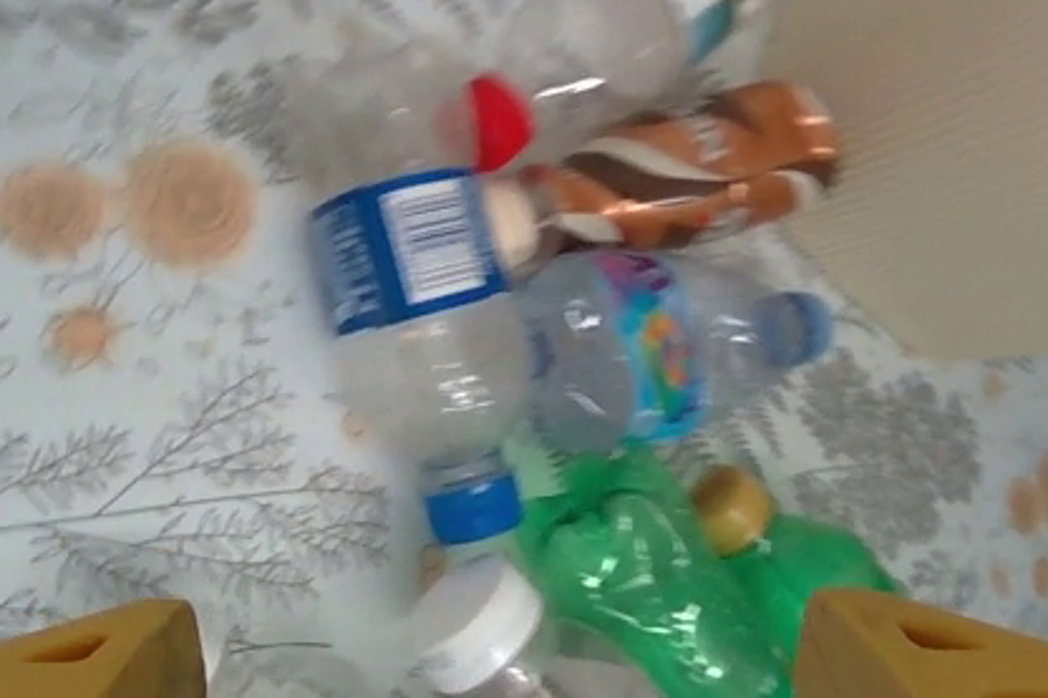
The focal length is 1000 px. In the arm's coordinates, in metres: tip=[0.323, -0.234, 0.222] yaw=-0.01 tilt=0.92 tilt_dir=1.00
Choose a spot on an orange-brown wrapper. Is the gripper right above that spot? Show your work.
Orange-brown wrapper: pixel (681, 167)
Spot straight below the gripper: (48, 608)
Gap right in the image ~ 0.194 m
Gap up in the image ~ 0.150 m
Image right, in the arm's axes = (cos(yaw), sin(yaw)) = (cos(-0.01), sin(-0.01)) = (1.000, -0.010)
Image up, in the arm's axes = (-sin(yaw), cos(yaw)) = (0.010, 1.000)
Move = gap right * image right + gap up * image up = 0.194 * (1.000, -0.010) + 0.150 * (0.010, 1.000) = (0.196, 0.148) m
Goal = tip + move = (0.323, -0.234) + (0.196, 0.148) = (0.519, -0.086) m
Length of the move = sqrt(0.196**2 + 0.148**2) = 0.246 m
Lined up (within 0.02 m)? 0.246 >= 0.02, so no
